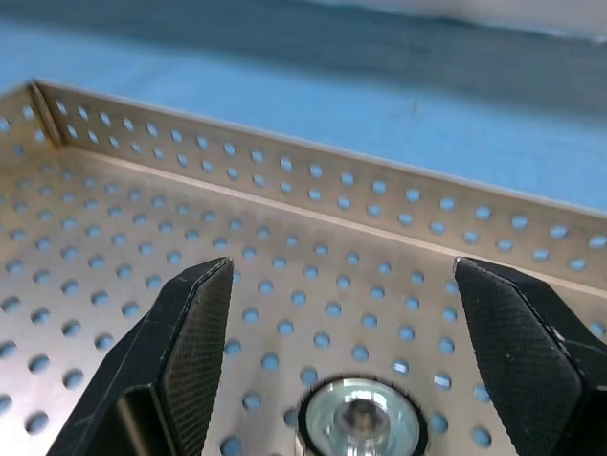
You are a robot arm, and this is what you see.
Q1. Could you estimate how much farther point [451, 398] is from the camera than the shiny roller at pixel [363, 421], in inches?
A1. 1.1 in

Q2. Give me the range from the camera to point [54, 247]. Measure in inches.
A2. 6.7 in

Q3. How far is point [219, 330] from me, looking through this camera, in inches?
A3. 3.4 in

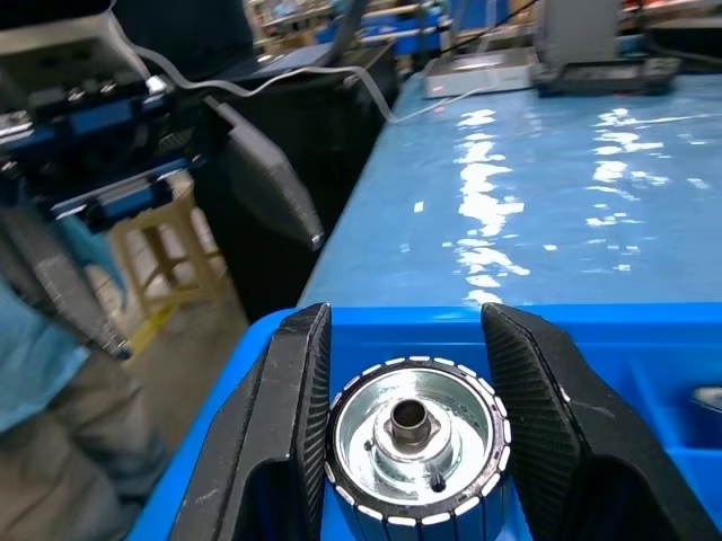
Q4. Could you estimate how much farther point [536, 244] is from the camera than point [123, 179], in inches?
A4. 7.0 in

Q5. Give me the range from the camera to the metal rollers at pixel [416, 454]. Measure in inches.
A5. 2.9 in

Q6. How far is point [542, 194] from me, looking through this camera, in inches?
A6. 16.3 in

